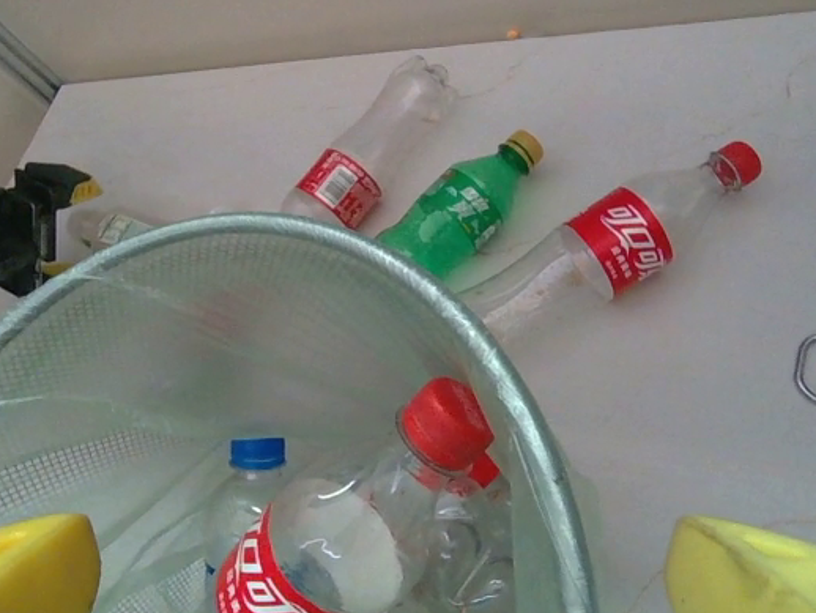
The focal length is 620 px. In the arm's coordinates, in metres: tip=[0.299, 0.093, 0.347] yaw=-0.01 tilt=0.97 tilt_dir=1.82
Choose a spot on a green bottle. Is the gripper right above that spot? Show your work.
Green bottle: at (462, 210)
Spot straight below the gripper: (571, 608)
Offset right in the image: about -0.040 m
Offset up in the image: about 0.265 m
Image right, in the arm's axes = (cos(yaw), sin(yaw)) = (cos(-0.01), sin(-0.01)) = (1.000, -0.010)
Image up, in the arm's axes = (-sin(yaw), cos(yaw)) = (0.010, 1.000)
Move = offset right * image right + offset up * image up = -0.040 * (1.000, -0.010) + 0.265 * (0.010, 1.000) = (-0.037, 0.265) m
Target = tip + move = (0.299, 0.093) + (-0.037, 0.265) = (0.262, 0.358) m
Length of the move = sqrt((-0.037)^2 + 0.265^2) = 0.268 m
Lined up (within 0.02 m)? 0.268 >= 0.02, so no
